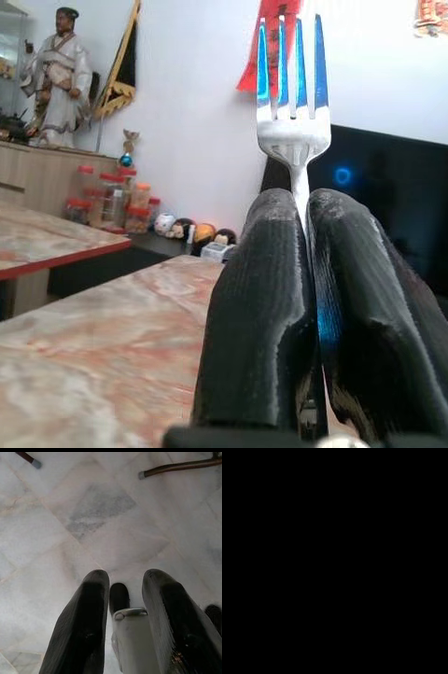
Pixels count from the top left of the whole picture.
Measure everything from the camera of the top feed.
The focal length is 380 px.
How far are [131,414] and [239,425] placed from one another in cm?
33.8

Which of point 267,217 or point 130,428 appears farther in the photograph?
point 130,428

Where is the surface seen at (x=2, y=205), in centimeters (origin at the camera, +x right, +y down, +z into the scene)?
(-64.3, -5.3, 112.1)

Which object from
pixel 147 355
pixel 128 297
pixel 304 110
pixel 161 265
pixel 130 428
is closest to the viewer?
pixel 304 110

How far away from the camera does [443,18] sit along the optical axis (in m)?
1.48

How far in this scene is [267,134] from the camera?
0.381 feet

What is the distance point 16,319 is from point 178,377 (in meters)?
0.23

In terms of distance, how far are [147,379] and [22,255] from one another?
46.6cm

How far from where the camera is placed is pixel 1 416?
321 millimetres

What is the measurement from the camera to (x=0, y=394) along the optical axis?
1.135ft

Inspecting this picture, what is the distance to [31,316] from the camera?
0.50 m

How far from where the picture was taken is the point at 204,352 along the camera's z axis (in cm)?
6.3

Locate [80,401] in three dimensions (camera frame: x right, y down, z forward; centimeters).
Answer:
(-13.3, 16.4, 35.5)

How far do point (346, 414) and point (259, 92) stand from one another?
95 mm

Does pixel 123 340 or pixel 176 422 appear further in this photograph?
pixel 123 340

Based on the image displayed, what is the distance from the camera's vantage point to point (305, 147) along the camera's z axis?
4.50 inches

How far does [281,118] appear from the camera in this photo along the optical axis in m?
0.12
